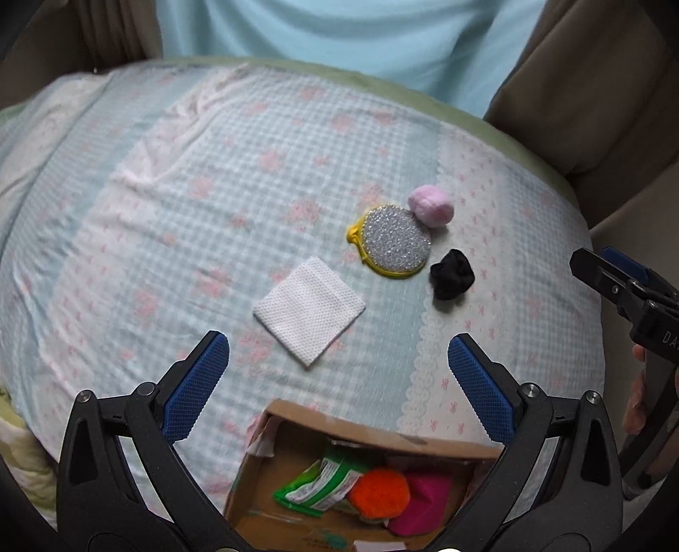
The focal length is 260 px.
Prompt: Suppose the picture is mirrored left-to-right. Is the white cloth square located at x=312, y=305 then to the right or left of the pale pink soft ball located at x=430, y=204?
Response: Right

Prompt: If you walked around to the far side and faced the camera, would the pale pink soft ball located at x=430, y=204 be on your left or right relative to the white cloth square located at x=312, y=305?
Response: Left

